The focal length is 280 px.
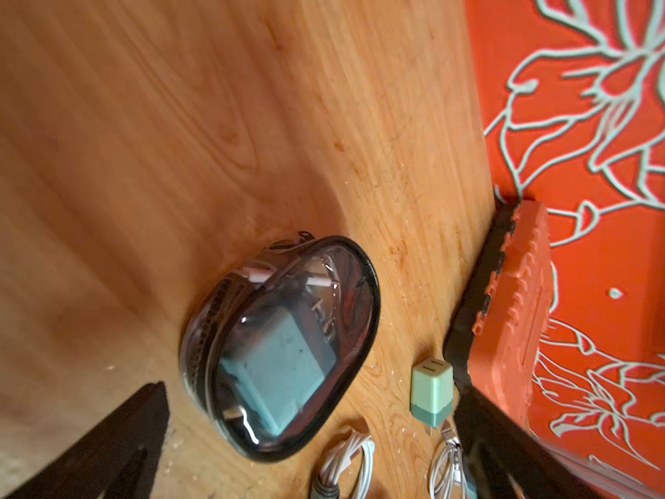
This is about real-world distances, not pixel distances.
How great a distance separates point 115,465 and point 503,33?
0.436 metres

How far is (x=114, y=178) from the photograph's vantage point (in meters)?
0.098

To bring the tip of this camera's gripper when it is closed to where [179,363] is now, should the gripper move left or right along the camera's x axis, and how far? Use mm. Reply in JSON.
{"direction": "left", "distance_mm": 61}

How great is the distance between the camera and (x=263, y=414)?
0.354ft

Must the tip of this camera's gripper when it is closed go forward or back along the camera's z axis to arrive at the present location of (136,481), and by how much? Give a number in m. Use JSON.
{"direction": "back", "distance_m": 0.018}

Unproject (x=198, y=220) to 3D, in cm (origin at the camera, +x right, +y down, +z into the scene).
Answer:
(-6.0, -1.2, 12.2)

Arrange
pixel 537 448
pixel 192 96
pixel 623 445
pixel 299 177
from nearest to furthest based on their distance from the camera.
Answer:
pixel 537 448 → pixel 192 96 → pixel 299 177 → pixel 623 445

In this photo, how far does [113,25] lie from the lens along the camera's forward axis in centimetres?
9.4

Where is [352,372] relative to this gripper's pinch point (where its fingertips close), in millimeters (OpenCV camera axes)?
(16, 9, 45)

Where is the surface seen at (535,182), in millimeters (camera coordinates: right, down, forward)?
(280, -87, 405)

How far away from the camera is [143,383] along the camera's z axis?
110mm

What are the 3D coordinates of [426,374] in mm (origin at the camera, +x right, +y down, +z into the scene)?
(86, 107, 267)

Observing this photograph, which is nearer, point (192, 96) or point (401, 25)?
point (192, 96)

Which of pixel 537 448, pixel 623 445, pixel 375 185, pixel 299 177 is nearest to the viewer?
pixel 537 448

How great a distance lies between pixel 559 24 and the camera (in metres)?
0.289

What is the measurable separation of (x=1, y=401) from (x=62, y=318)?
2.6 cm

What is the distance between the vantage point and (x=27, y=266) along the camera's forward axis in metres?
0.083

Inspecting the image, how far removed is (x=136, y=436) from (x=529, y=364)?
17.22 inches

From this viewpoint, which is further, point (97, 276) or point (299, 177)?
point (299, 177)

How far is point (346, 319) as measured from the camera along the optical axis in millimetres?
140

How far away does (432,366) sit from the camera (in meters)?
0.280

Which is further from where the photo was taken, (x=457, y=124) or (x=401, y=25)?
(x=457, y=124)

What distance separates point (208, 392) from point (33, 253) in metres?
0.071

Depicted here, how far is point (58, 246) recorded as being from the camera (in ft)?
0.290

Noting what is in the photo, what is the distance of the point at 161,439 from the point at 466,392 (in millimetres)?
97

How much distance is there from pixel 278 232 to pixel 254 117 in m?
0.057

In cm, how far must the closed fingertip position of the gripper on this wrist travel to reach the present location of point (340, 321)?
4.4
